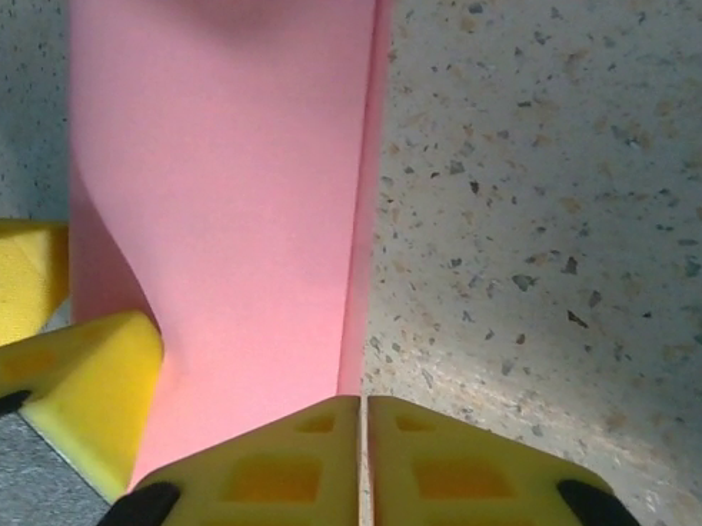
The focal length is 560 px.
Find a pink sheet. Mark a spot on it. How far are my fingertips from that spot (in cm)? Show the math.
Where the fingertips would meet: pixel (363, 423), depth: about 9.3 cm
Pink sheet: pixel (230, 32), depth: about 12.7 cm
Forward = object depth - fingertip depth = 12.7 - 9.3 = 3.4 cm
Right of the fingertips: about -3.0 cm
Down from the fingertips: about -7.6 cm
Distance = sqrt(forward^2 + right^2 + down^2) = sqrt(3.4^2 + (-3.0)^2 + (-7.6)^2) = 8.8 cm
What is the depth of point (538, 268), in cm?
10.8
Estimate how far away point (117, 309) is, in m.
0.144
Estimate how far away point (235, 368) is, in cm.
13.9
